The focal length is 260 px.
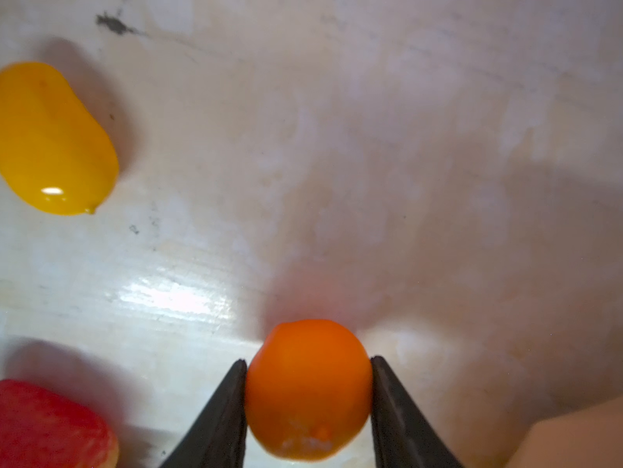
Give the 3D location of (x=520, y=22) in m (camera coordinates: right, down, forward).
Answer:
(0.067, -0.063, 0.082)

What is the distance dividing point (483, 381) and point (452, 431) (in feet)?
0.094

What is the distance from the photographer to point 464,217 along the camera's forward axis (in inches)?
3.89

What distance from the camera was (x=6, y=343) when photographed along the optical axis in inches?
3.84

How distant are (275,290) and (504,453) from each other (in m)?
0.142

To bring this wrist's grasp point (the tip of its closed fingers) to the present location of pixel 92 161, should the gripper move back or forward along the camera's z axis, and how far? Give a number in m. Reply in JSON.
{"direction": "back", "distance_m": 0.025}

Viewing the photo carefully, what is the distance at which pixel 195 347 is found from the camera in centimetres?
10.5

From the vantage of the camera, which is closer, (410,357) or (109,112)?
(109,112)

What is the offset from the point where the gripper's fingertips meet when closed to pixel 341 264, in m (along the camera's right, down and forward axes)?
(0.011, -0.037, 0.004)

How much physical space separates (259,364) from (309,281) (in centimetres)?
3.2

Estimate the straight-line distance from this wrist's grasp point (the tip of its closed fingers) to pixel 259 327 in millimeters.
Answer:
26

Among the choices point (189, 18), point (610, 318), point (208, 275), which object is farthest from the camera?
point (610, 318)

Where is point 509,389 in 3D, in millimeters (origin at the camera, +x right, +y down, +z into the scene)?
(92, 67, 124)

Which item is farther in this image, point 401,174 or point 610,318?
point 610,318

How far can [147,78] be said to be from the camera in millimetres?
78

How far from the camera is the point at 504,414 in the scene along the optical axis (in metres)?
0.128

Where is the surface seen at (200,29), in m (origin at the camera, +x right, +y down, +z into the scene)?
(-0.033, -0.056, 0.075)

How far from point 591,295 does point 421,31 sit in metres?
0.124

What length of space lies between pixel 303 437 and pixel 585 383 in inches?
5.58

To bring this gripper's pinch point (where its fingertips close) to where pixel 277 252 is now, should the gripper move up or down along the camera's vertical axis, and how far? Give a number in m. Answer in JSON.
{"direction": "up", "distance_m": 0.042}

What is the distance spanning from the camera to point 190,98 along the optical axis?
80mm

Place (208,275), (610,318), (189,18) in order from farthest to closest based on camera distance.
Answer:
(610,318) > (208,275) > (189,18)

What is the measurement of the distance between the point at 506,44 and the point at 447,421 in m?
0.146

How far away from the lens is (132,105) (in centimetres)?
7.9

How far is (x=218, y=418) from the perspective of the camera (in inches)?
2.74

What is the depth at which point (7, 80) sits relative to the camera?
2.48 inches

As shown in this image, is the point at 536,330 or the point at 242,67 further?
the point at 536,330
